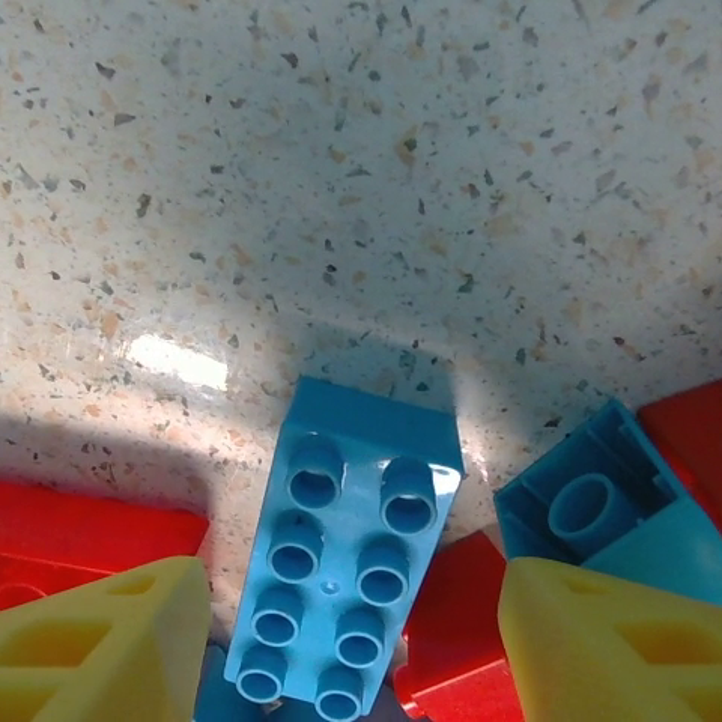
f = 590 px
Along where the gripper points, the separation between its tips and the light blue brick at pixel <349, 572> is 0.011m.
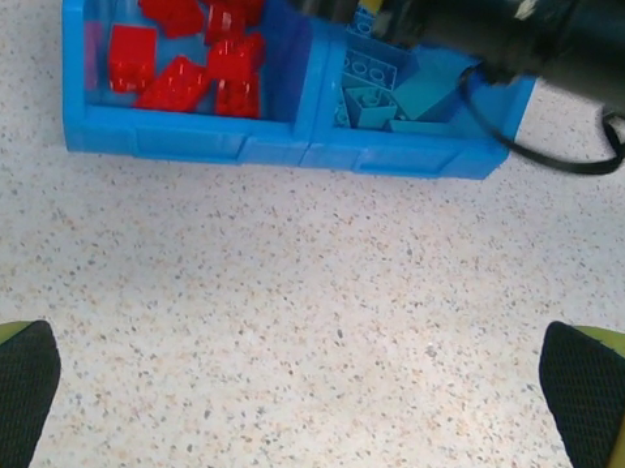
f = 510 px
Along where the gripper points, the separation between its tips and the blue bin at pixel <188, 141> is 0.225m.
